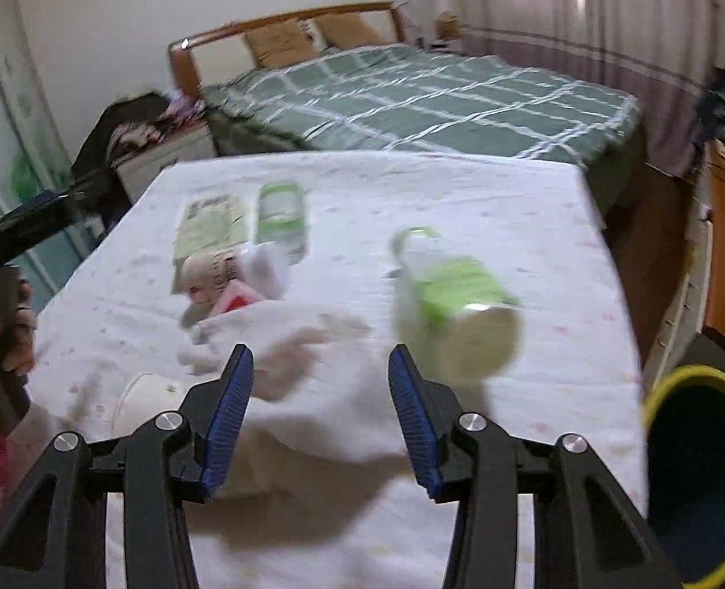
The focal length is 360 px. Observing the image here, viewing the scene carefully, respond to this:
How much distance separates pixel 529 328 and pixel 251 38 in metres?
2.446

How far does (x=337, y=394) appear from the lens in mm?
161

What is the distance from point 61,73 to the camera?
1234mm

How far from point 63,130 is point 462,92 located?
7.524ft

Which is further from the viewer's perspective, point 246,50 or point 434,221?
point 246,50

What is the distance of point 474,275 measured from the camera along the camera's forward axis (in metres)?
0.186

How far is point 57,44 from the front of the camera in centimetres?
110.7

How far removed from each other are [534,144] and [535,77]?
115.8 centimetres

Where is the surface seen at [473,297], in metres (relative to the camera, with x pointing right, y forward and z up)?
(0.054, 0.169, -0.002)

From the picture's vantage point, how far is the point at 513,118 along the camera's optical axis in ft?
3.343

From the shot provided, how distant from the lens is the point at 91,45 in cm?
126.6

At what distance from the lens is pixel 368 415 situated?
0.547 ft

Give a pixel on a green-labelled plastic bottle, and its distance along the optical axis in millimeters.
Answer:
[445,292], 180 millimeters

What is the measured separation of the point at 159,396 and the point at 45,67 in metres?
2.436

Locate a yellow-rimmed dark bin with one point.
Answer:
(669, 390)

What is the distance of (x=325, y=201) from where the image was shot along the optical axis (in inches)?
15.91

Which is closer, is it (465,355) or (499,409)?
(465,355)

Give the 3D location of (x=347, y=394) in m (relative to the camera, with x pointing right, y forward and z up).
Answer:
(-0.006, 0.164, -0.047)

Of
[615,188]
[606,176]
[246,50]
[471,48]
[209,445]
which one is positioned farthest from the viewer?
[471,48]
